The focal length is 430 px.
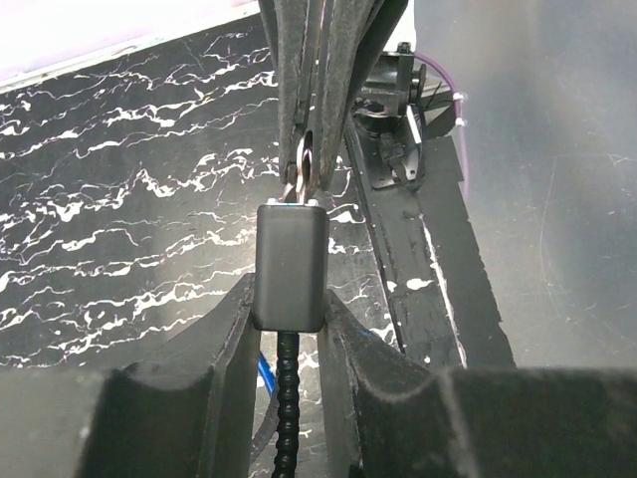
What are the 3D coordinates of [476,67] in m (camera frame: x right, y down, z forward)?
(0.213, -0.232, 0.594)

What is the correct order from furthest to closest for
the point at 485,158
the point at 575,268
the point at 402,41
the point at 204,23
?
the point at 204,23, the point at 485,158, the point at 575,268, the point at 402,41

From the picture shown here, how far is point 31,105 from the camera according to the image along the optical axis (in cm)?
66.2

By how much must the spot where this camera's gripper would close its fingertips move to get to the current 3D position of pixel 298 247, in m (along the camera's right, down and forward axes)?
(0.006, -0.017, -0.046)

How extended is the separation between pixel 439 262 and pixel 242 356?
1.538ft

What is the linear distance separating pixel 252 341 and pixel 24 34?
777 mm

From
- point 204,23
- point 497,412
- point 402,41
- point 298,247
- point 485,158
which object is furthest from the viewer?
point 204,23

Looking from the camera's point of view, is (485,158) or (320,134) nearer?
(320,134)

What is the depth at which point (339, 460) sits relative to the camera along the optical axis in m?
0.08

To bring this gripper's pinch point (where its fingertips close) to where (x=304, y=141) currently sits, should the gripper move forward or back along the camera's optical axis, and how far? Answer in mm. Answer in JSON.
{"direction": "back", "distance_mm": 32}

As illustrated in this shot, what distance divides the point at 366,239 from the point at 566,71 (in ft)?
1.13

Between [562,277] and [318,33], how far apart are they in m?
0.51

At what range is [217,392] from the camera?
0.07 metres

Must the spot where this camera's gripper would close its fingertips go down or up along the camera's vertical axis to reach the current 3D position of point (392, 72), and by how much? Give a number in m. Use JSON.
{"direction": "up", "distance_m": 0.191}

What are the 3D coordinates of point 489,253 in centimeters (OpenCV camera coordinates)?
(20.7, 1.8, 53.5)

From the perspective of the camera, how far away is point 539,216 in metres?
0.54

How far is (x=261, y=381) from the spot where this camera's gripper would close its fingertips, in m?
0.41

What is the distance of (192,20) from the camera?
2.179 ft

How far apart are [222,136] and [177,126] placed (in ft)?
0.24

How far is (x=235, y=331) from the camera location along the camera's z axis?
99 mm

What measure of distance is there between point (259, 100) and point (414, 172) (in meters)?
0.24

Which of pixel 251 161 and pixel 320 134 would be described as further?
pixel 251 161

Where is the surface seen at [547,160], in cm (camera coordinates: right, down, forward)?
(28.7, -9.8, 55.4)

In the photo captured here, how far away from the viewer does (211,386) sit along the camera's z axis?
0.07m

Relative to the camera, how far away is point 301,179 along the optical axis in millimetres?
119

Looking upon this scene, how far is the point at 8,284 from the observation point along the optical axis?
59.4cm

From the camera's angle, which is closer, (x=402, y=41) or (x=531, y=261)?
(x=402, y=41)
